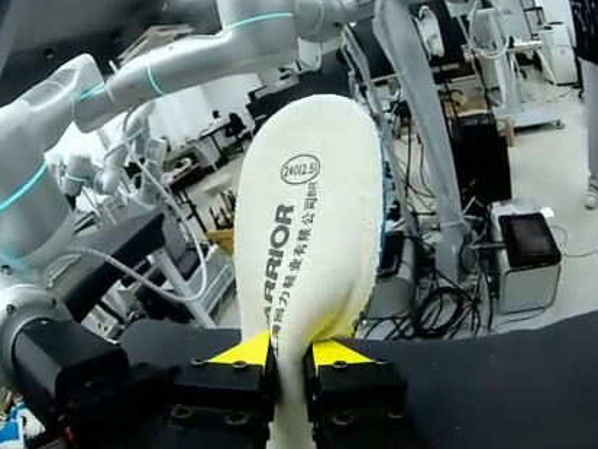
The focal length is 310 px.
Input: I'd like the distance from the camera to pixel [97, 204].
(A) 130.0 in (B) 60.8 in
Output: A
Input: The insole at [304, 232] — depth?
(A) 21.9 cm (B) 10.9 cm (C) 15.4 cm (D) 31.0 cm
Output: B
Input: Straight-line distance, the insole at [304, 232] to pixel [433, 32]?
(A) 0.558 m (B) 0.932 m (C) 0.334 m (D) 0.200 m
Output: B
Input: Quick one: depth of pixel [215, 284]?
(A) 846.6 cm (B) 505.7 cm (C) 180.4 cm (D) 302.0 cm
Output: C
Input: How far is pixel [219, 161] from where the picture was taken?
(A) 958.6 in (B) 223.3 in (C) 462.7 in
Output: B
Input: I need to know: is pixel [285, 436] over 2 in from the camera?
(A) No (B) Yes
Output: B
